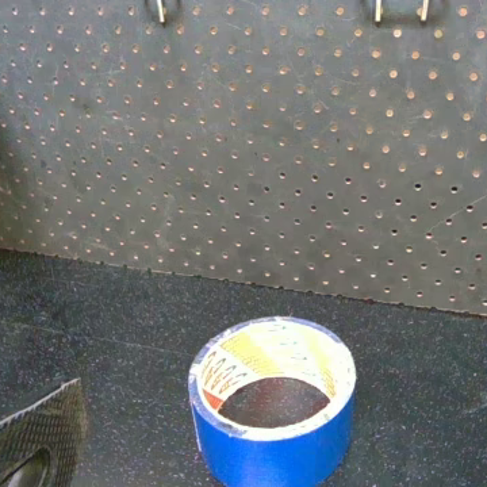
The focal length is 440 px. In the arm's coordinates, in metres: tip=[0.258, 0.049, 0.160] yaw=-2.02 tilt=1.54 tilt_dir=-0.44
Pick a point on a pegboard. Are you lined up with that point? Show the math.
Pegboard: pixel (460, 161)
Spot straight below the gripper: below the picture
Offset right in the picture ≈ 0.112 m
Offset up in the picture ≈ 0.230 m
Picture right, in the arm's axes = (cos(yaw), sin(yaw)) = (cos(-2.02), sin(-2.02)) = (-0.434, -0.901)
Picture up, in the arm's axes = (-sin(yaw), cos(yaw)) = (0.901, -0.434)
Move = offset right × picture right + offset up × picture up = 0.112 × (-0.434, -0.901) + 0.230 × (0.901, -0.434) = (0.159, -0.201) m
Target = tip + move = (0.258, 0.049) + (0.159, -0.201) = (0.417, -0.152) m
Distance to move = √(0.159² + (-0.201)²) = 0.256 m
Lined up (within 0.02 m)? 0.256 ≥ 0.02, so no
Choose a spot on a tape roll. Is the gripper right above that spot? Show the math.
Tape roll: pixel (273, 372)
Spot straight below the gripper: below the picture
Offset right in the picture ≈ -0.015 m
Offset up in the picture ≈ 0.145 m
Picture right, in the arm's axes = (cos(yaw), sin(yaw)) = (cos(-2.02), sin(-2.02)) = (-0.434, -0.901)
Picture up, in the arm's axes = (-sin(yaw), cos(yaw)) = (0.901, -0.434)
Move = offset right × picture right + offset up × picture up = -0.015 × (-0.434, -0.901) + 0.145 × (0.901, -0.434) = (0.137, -0.049) m
Target = tip + move = (0.258, 0.049) + (0.137, -0.049) = (0.395, 0.000) m
Distance to move = √(0.137² + (-0.049)²) = 0.145 m
Lined up (within 0.02 m)? 0.145 ≥ 0.02, so no
